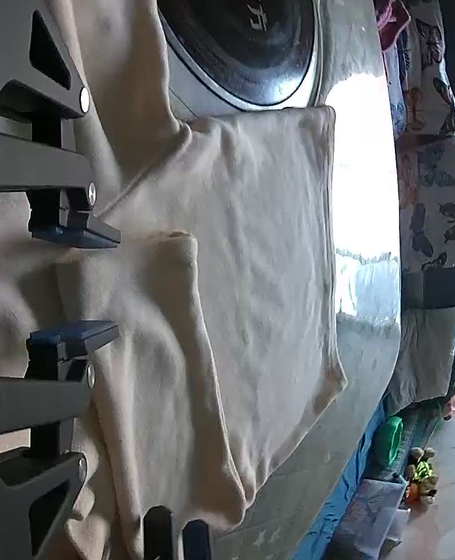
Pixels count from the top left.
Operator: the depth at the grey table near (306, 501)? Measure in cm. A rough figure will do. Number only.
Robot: 46
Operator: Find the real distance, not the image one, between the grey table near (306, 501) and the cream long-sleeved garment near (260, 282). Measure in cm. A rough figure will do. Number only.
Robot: 32
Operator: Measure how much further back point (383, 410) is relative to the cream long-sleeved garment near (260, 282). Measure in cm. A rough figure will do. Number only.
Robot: 179
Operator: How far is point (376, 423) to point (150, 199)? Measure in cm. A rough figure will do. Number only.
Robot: 212
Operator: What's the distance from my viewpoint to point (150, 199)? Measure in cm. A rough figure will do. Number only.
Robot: 20
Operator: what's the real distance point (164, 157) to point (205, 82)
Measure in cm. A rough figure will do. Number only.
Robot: 8
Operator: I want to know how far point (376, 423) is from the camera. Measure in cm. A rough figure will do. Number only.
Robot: 200
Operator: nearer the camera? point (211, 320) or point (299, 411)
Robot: point (211, 320)
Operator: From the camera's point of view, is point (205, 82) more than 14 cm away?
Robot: Yes.
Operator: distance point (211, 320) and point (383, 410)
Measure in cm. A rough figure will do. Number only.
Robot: 212
